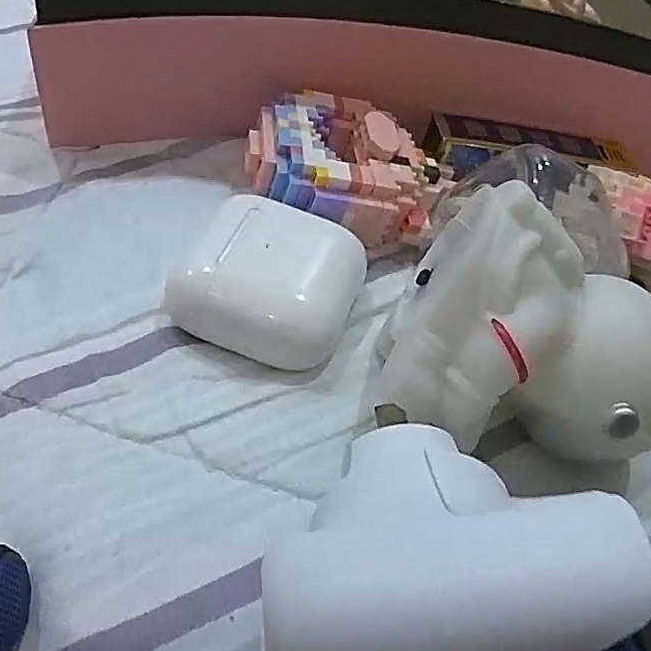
With respect to the earbud case at (265, 282), the white heart-shaped block at (450, 614) is positioned to the right in the frame.
The earbud case at (265, 282) is the target; the vertical direction the white heart-shaped block at (450, 614) needs to travel in the image is up.
depth from camera, the earbud case at (265, 282) vs the white heart-shaped block at (450, 614): farther
